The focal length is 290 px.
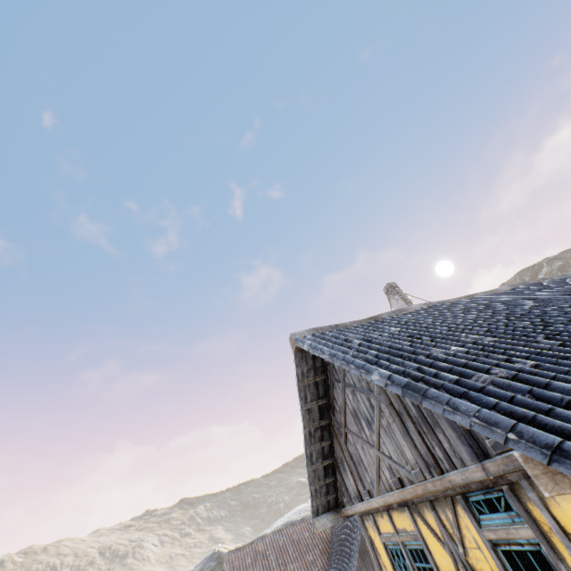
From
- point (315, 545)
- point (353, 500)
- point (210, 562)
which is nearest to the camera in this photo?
point (353, 500)

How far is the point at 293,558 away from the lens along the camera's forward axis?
17.5 meters

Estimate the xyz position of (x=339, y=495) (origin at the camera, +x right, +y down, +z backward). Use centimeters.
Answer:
(123, 477, -648)

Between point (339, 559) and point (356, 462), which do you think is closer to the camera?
point (356, 462)

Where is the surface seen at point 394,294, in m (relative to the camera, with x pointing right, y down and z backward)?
(4.46, 0.38, -11.65)

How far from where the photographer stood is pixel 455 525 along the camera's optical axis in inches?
141

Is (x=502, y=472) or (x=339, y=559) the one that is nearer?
(x=502, y=472)

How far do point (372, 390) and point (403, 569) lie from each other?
11.0 ft

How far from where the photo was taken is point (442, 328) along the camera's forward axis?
4555 mm

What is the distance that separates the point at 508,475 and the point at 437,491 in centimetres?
92

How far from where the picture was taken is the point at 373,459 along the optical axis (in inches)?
189

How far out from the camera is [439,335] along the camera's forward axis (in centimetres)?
421

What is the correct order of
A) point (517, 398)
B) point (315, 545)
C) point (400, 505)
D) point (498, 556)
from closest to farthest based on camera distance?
point (517, 398) → point (498, 556) → point (400, 505) → point (315, 545)

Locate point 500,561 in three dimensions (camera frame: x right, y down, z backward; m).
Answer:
(2.32, 2.98, -3.08)

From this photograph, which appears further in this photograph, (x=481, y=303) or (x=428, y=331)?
(x=481, y=303)

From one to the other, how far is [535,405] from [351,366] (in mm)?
1865

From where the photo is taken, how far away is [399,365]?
11.0 ft

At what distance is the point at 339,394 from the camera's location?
223 inches

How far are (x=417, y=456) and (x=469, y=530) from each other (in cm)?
94

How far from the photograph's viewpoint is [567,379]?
7.55 feet

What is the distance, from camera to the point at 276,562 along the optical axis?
684 inches

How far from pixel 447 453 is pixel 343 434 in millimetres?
2767

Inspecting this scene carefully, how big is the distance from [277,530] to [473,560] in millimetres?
21006
